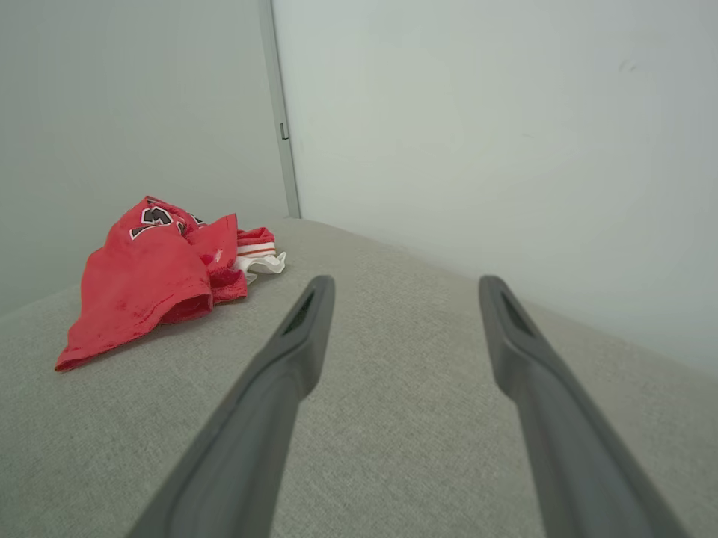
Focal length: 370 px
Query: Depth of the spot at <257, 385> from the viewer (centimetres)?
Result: 7.5
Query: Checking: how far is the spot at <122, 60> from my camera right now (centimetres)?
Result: 59.7
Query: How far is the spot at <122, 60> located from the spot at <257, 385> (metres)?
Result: 0.721
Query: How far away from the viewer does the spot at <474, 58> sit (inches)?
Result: 19.6
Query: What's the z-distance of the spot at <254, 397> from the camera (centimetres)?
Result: 7.2
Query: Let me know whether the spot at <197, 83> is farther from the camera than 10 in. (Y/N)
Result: Y
